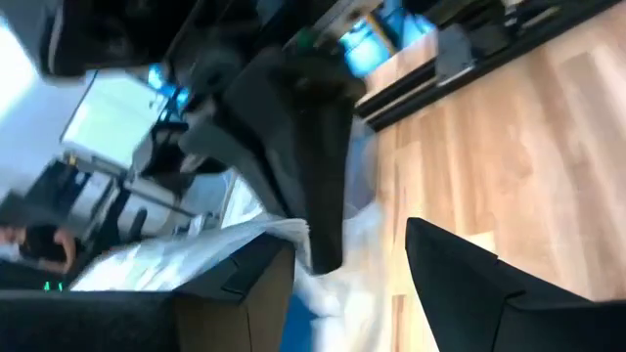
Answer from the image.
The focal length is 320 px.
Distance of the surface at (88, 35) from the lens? 109 mm
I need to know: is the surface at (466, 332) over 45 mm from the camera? yes
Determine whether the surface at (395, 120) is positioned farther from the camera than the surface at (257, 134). yes
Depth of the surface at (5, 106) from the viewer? 3218 mm
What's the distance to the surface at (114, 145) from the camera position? 3618 mm
